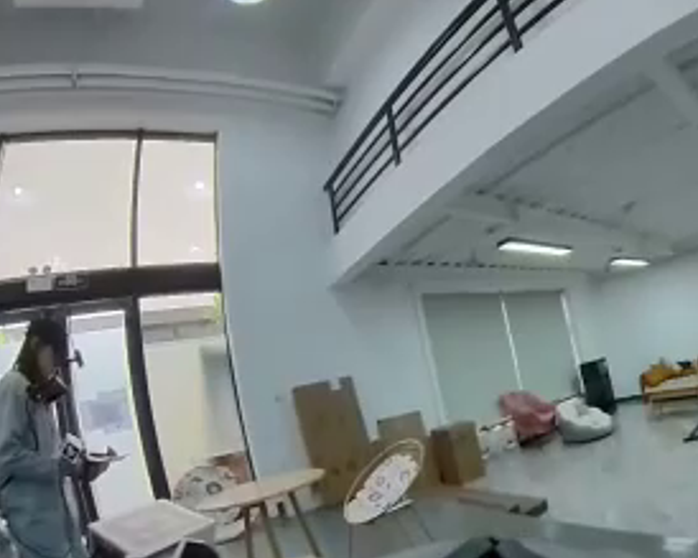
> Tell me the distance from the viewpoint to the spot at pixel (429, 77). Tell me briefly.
The depth of the spot at pixel (429, 77) is 2.864 meters.
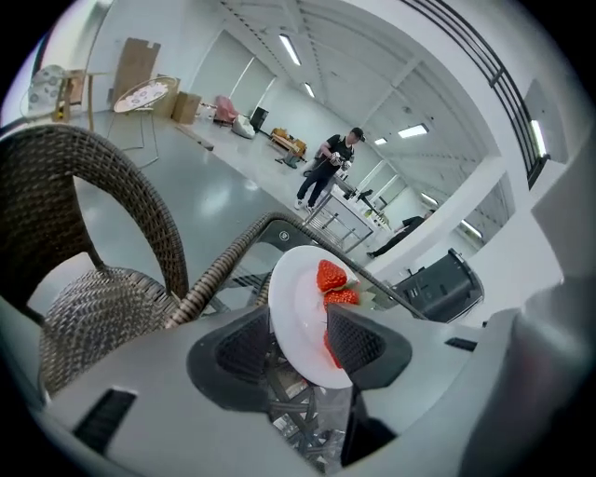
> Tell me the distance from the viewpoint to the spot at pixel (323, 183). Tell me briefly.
The depth of the spot at pixel (323, 183) is 2.112 meters.
